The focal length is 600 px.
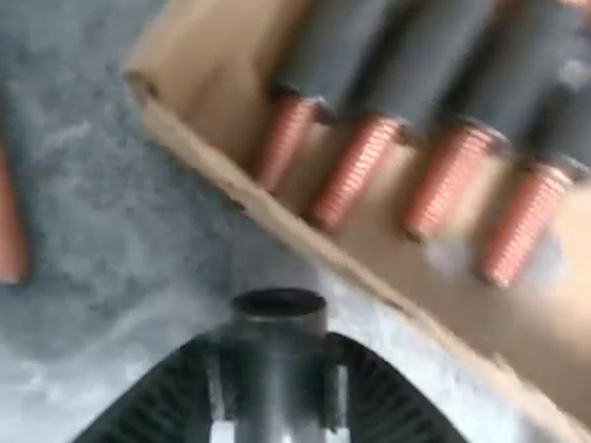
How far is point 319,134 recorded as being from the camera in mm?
137

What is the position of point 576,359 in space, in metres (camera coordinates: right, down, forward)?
(0.072, 0.035, 0.153)

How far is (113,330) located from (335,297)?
0.164ft

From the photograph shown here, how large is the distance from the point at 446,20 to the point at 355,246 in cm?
5.3

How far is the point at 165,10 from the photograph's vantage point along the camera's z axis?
13.4 centimetres

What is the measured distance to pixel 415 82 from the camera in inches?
4.98

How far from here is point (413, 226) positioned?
5.38 inches

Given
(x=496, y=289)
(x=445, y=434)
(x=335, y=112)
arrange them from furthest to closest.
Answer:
(x=496, y=289) > (x=335, y=112) > (x=445, y=434)

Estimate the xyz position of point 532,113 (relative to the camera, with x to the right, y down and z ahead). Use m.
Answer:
(0.053, -0.024, 0.136)

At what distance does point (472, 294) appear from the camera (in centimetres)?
14.7

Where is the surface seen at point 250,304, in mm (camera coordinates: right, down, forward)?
(-8, 15, 111)

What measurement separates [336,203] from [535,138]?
0.050 m

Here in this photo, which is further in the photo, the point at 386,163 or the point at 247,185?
the point at 386,163

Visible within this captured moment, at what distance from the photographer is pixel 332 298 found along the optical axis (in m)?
0.142

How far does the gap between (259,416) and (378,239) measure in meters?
0.051

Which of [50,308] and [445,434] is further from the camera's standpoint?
[50,308]

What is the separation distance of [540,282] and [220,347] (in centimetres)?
8.4

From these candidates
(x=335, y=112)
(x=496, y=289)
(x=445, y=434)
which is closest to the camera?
(x=445, y=434)

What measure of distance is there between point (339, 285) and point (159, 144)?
5.2 cm

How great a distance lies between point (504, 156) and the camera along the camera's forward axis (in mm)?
148

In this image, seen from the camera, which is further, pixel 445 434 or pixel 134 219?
pixel 134 219

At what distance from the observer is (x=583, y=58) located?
0.138m

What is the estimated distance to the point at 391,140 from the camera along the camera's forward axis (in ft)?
0.442
